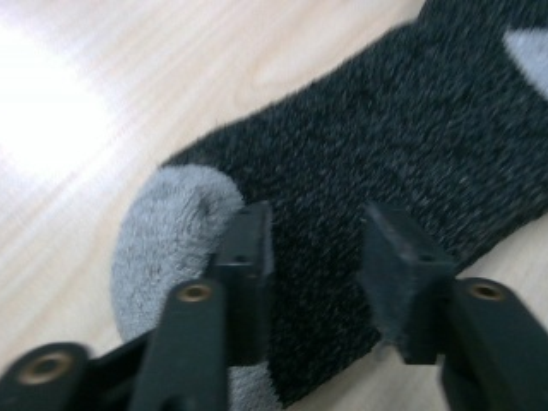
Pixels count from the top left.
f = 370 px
[request] Identify whichever of the point at (x=483, y=233) and the point at (x=184, y=124) lies farther from the camera. Format: JSON
[reply] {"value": "point at (x=184, y=124)"}
[request] Depth comparison between the point at (x=161, y=24) and the point at (x=249, y=120): which is farther? Format: JSON
[reply] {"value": "point at (x=161, y=24)"}
[request] Say the depth of the point at (x=72, y=131). I need it in cm. Format: JSON
[reply] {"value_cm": 17.6}
[request] Which is further into the scene, the point at (x=26, y=89) or the point at (x=536, y=297)? Format: JSON
[reply] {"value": "point at (x=26, y=89)"}
[request] what is distance between the point at (x=72, y=131) and the point at (x=536, y=297)
I need it in cm. Format: JSON
[reply] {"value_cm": 19.7}
[request] Find the distance between the point at (x=249, y=120) and the point at (x=26, y=89). I need it in cm. Format: JSON
[reply] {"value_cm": 12.6}
